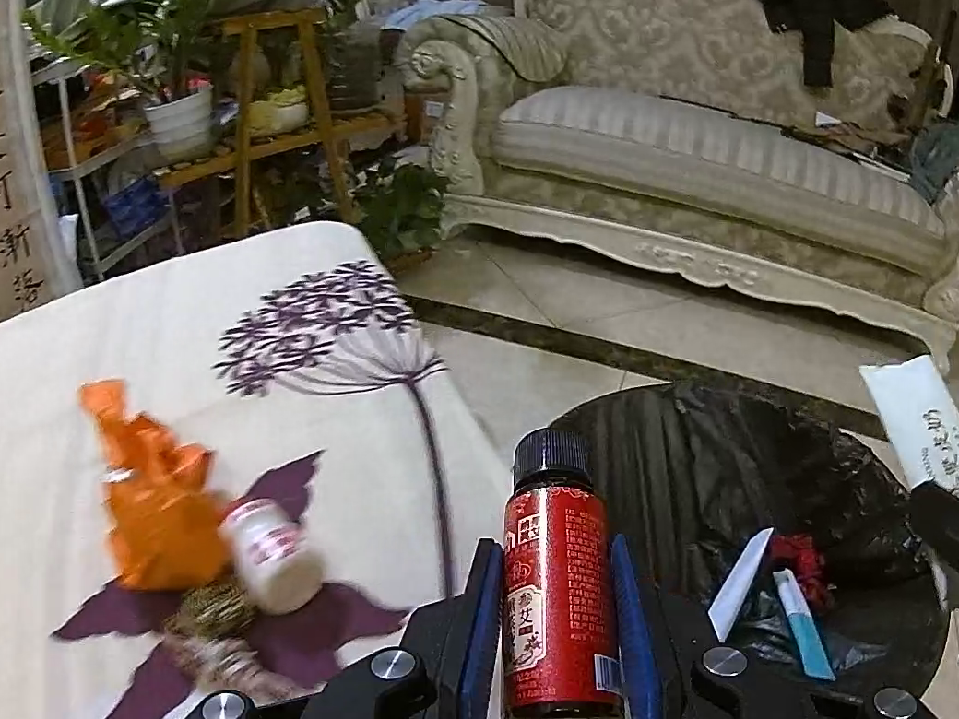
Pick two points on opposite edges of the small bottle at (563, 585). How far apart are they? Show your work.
Actual size ≈ 2.0 cm
Endpoints: (504, 585), (608, 585)
Size in pixels = 608 − 504 = 104 px
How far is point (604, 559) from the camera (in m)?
0.111
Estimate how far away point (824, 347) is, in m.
1.467
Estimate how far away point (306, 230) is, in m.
0.356
